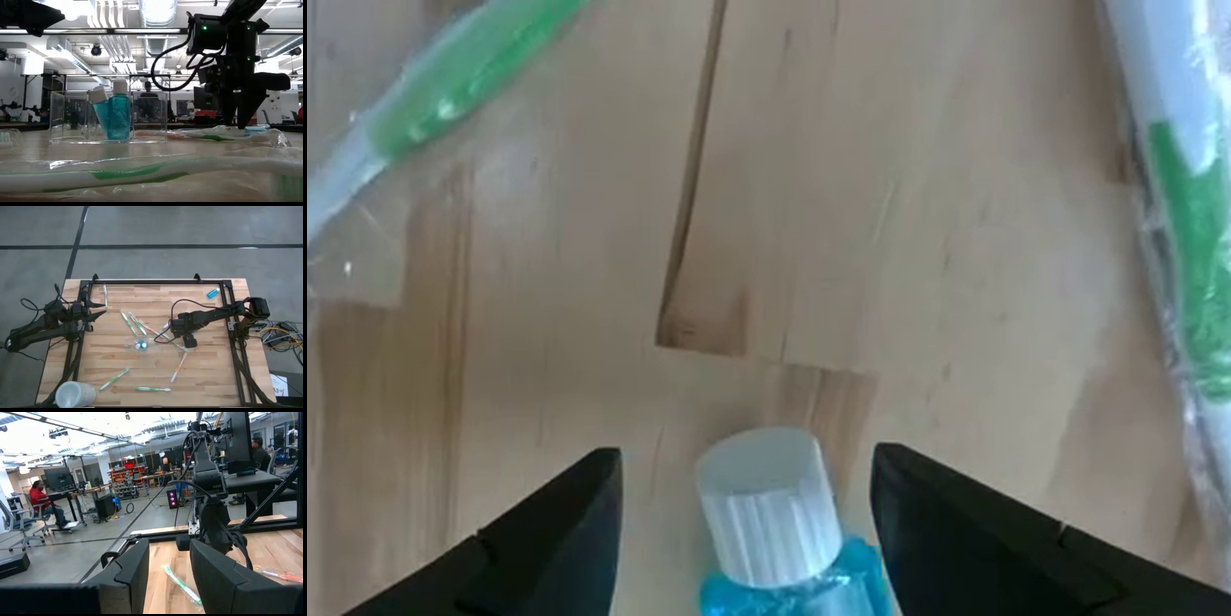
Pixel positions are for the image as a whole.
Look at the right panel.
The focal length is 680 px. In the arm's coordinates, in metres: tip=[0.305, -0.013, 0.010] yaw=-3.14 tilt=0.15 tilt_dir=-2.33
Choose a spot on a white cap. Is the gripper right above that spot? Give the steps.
White cap: at (764, 503)
Where the gripper would land: (743, 445)
Offset right in the image ~ 0.003 m
Offset up in the image ~ -0.008 m
Image right, in the arm's axes = (cos(yaw), sin(yaw)) = (cos(-3.14), sin(-3.14)) = (-1.000, -0.002)
Image up, in the arm's axes = (-sin(yaw), cos(yaw)) = (0.002, -1.000)
Move = offset right * image right + offset up * image up = 0.003 * (-1.000, -0.002) + (-0.008) * (0.002, -1.000) = (-0.003, 0.008) m
New position = tip + move = (0.305, -0.013) + (-0.003, 0.008) = (0.302, -0.005) m
Distance to move = sqrt((-0.003)**2 + 0.008**2) = 0.009 m
Lined up (within 0.02 m)? 0.009 < 0.02, so yes
